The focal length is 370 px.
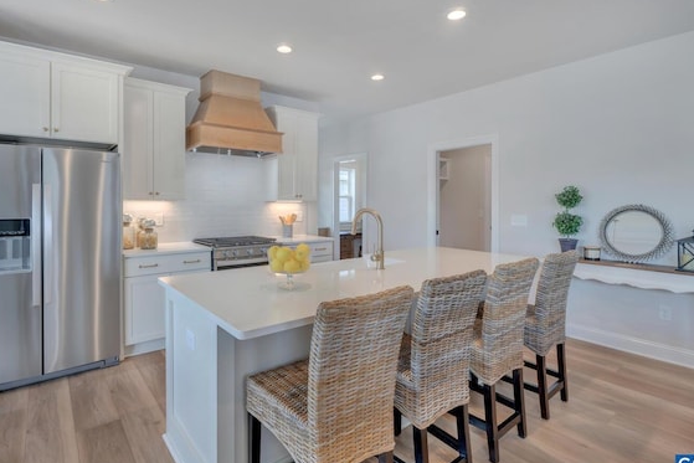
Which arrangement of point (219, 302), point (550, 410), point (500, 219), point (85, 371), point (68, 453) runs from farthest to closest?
point (500, 219), point (85, 371), point (550, 410), point (68, 453), point (219, 302)

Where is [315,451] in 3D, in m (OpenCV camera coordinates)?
(-0.10, 0.71, 1.24)

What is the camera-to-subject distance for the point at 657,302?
334cm

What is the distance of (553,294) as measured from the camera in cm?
230

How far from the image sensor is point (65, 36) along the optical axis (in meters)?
2.95

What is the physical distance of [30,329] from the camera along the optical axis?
2.65m

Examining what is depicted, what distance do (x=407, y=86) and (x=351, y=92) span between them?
685 millimetres

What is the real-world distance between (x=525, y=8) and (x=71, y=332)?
4.08 metres

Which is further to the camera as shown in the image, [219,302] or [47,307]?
[47,307]

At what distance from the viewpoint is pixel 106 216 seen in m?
2.93

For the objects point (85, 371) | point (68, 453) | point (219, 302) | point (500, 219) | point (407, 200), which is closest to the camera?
point (219, 302)

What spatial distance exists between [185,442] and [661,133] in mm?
4170

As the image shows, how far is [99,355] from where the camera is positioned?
2964 millimetres

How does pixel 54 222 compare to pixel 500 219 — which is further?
pixel 500 219

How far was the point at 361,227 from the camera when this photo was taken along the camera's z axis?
6.48 meters

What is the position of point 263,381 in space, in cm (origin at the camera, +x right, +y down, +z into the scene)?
(-34, 60, 152)

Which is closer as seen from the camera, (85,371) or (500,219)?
(85,371)

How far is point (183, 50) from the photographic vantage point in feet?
10.6

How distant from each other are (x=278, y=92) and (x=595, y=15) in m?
3.19

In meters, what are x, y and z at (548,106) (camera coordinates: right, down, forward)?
(2.07, -1.30, 3.86)

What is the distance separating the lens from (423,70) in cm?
378

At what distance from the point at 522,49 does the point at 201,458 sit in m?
3.78

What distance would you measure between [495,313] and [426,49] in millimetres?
2457
